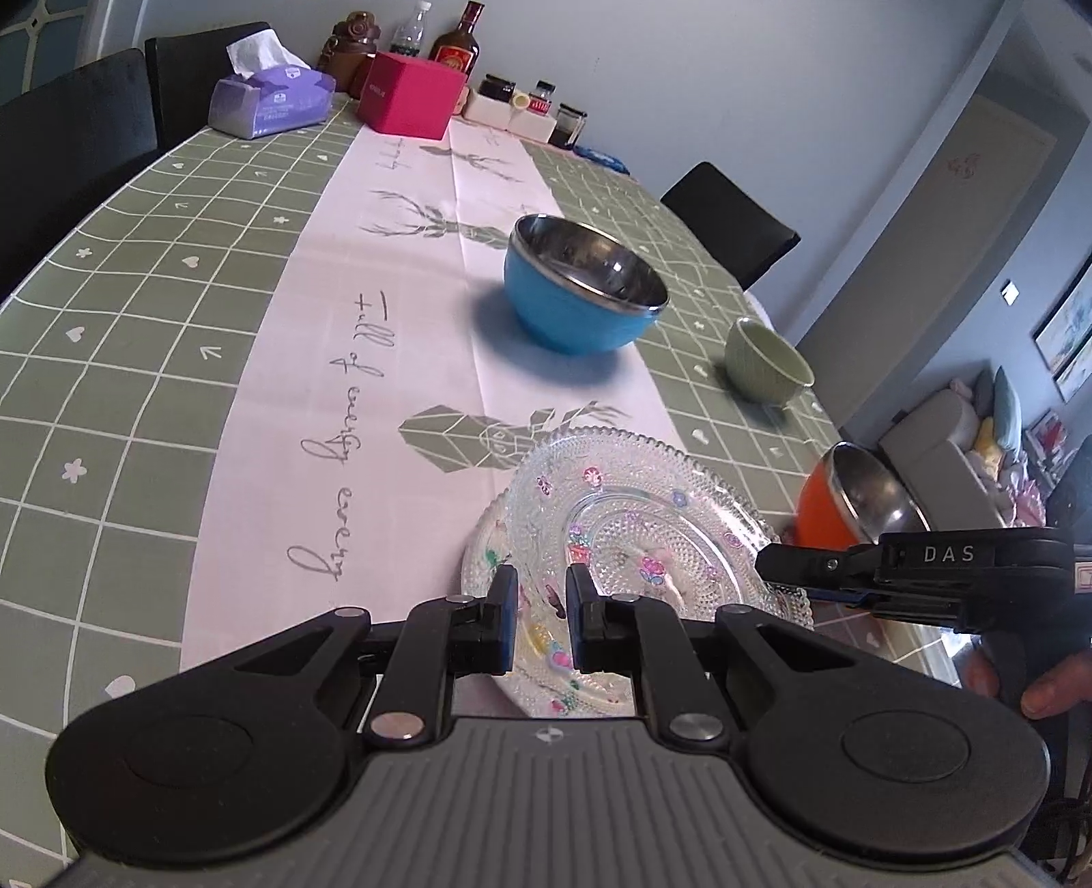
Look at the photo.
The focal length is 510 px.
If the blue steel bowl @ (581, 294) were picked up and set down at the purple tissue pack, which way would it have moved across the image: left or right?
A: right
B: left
B: left

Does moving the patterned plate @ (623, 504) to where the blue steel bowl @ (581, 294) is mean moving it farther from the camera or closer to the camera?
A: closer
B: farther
B: farther

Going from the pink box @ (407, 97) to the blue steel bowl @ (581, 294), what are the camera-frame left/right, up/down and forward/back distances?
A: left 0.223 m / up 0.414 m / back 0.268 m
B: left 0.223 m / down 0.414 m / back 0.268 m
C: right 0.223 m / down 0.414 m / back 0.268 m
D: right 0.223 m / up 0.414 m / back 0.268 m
C: right 0.223 m / down 0.414 m / back 0.268 m

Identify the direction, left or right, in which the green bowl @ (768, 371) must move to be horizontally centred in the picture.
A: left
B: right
A: left

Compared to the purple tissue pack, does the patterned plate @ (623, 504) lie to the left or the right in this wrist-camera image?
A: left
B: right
B: right

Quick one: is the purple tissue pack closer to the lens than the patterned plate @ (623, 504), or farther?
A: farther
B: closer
A: farther

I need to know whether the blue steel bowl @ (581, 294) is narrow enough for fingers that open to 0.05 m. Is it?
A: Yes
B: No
B: No

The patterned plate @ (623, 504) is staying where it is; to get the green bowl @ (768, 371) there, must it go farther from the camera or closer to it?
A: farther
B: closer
B: closer

